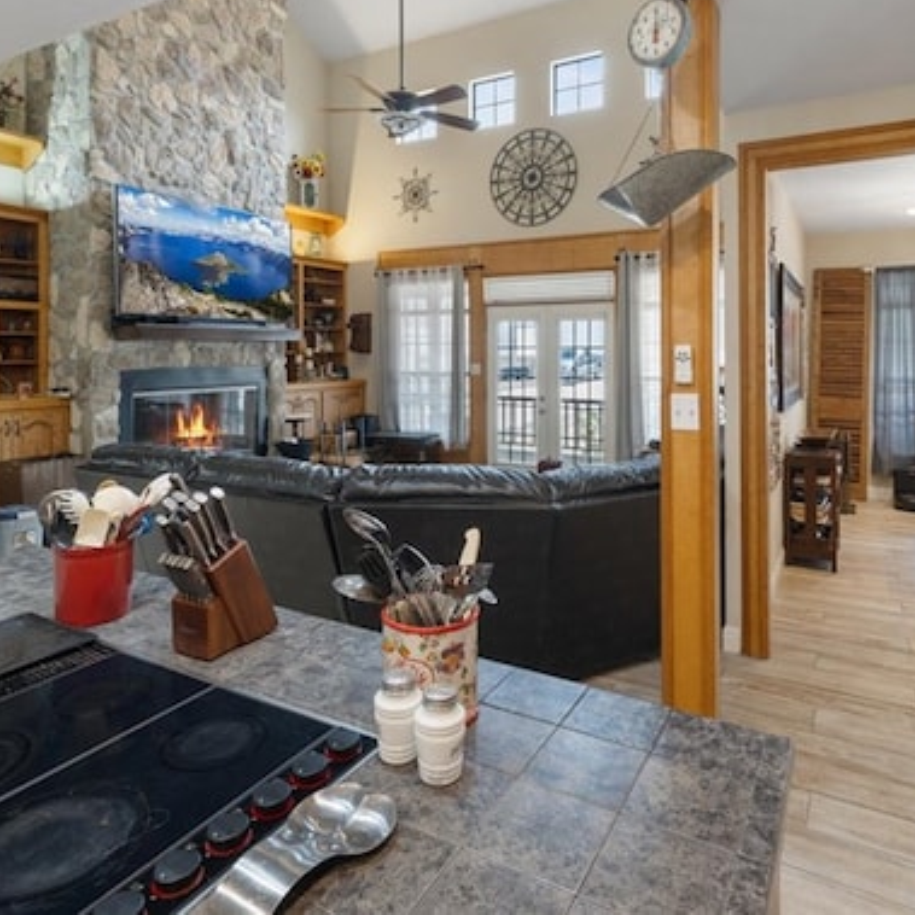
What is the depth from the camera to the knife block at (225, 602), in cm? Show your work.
Edge pixels: (171, 639), (273, 602)
Actual span across the line of sight ≈ 20.5 cm
Span in pixels = sqrt((273 - 171)^2 + (639 - 602)^2) = 109 px
Focal length ≈ 680 px
Depth = focal length * actual span / span in pixels = 680 * 20.5 / 109 = 127.9 cm
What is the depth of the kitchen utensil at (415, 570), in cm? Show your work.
Edge pixels: (409, 543), (409, 592)
Actual span across the line of sight ≈ 7.7 cm
Span in pixels = 592 - 543 = 49 px
Depth = focal length * actual span / span in pixels = 680 * 7.7 / 49 = 106.9 cm
